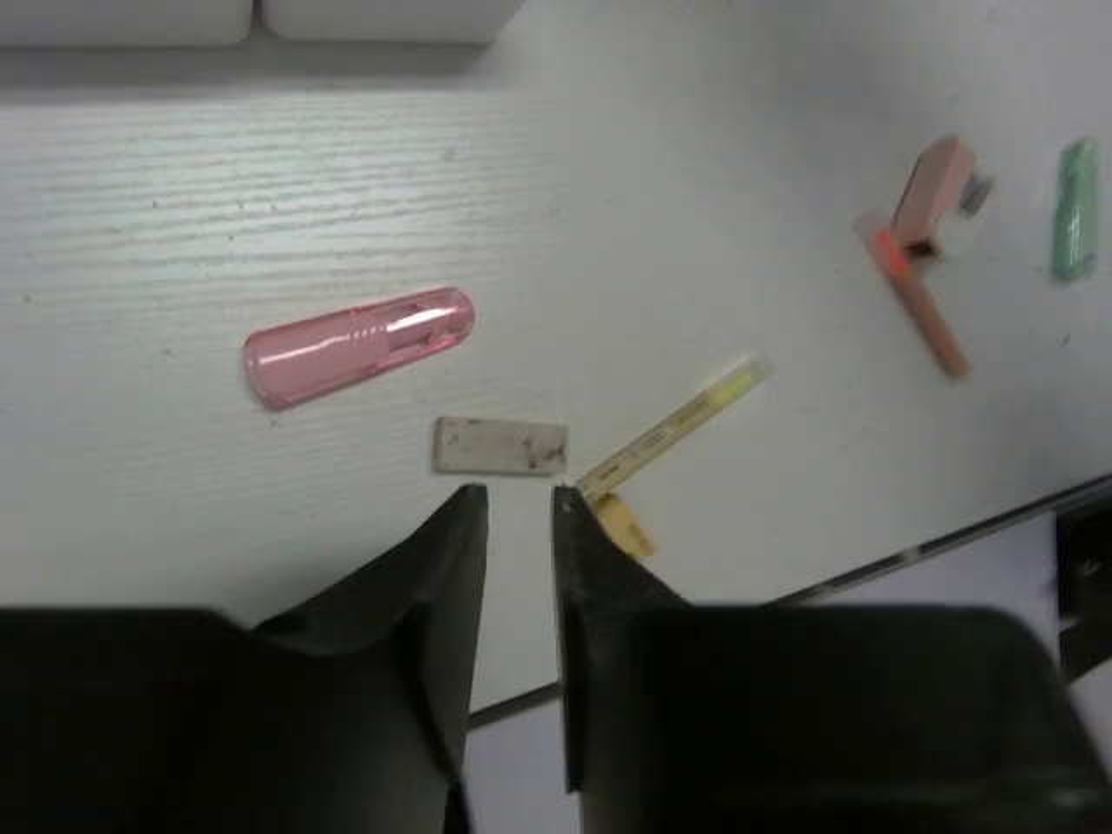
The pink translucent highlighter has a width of 25 millimeters.
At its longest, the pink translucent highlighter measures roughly 86 millimeters.
